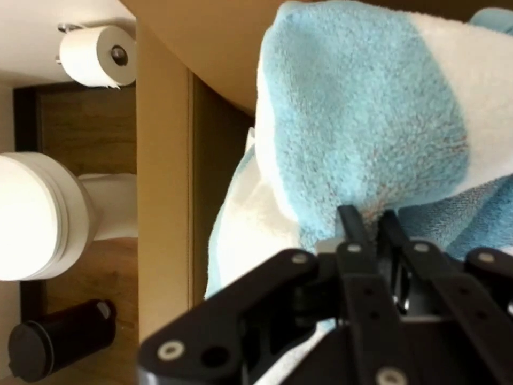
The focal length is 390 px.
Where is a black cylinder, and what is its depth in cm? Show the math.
Location: (68, 338)
Endpoints: (50, 314), (74, 362)
Apparent span = √((74 − 50)² + (362 − 314)²) = 54 px
Actual span ≈ 19.0 cm
Distance from the camera = focal length × actual span / apparent span = 390 × 19.0 / 54 = 137.2 cm
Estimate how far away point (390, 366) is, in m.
0.072
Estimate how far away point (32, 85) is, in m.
1.523
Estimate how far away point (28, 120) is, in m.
1.625
